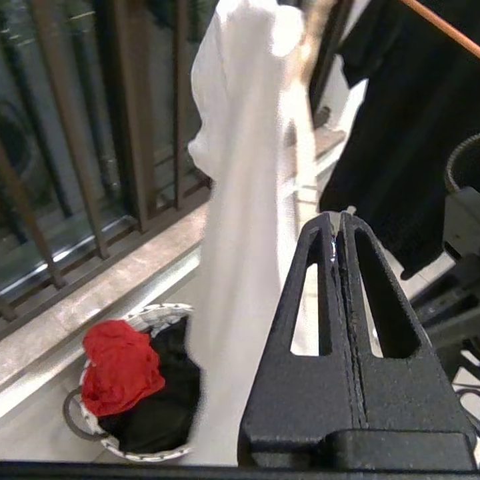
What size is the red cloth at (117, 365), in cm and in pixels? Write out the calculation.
Physical span ~ 20.4 cm
Edges: (106, 321), (128, 409)
Span in the image = sqrt((128 - 106)**2 + (409 - 321)**2) = 91 px
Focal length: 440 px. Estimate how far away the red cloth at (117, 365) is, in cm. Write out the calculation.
Depth = focal length * physical span / span in the image = 440 * 20.4 / 91 = 98.6 cm
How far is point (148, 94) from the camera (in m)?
0.90
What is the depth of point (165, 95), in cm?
96.3
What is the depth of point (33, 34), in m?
0.65
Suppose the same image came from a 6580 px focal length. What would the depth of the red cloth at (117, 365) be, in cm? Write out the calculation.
Depth = focal length * physical span / span in the image = 6580 * 20.4 / 91 = 1475.1 cm
